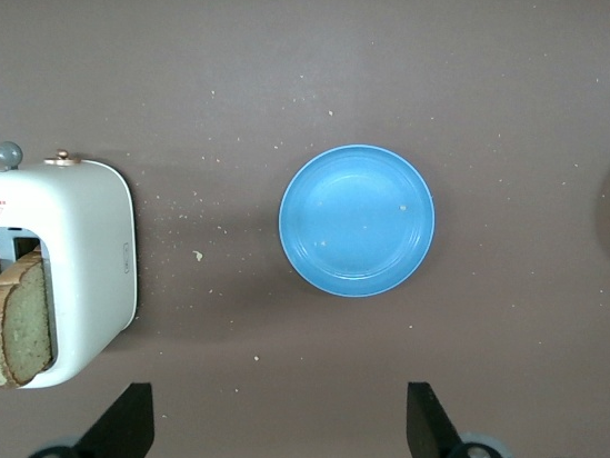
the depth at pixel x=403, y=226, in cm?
Around 57 centimetres.
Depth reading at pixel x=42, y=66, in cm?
Around 53 centimetres.
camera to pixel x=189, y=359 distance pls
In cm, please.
Around 61 centimetres.
